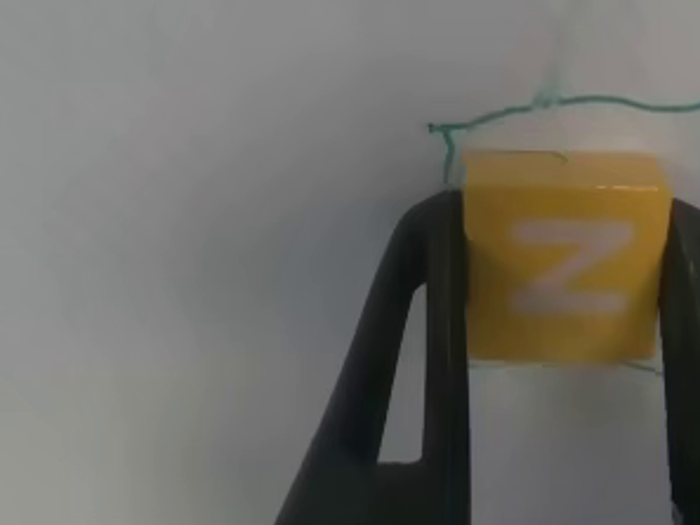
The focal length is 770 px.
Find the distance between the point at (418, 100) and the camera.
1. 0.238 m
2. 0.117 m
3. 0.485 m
2.
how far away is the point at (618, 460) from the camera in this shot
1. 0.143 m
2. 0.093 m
1.
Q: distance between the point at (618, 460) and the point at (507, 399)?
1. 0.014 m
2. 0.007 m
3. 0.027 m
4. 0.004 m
3.
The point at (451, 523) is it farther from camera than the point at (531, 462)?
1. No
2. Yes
1.
